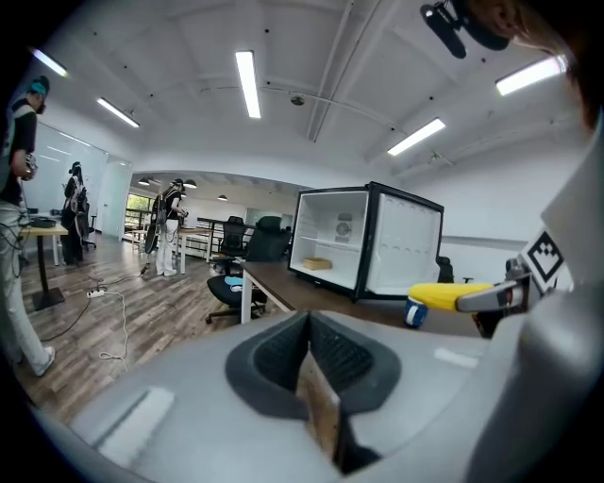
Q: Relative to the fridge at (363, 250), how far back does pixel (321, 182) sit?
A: approx. 2.86 m
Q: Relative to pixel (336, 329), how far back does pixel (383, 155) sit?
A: approx. 3.05 m
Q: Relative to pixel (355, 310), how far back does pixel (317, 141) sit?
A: approx. 2.76 m
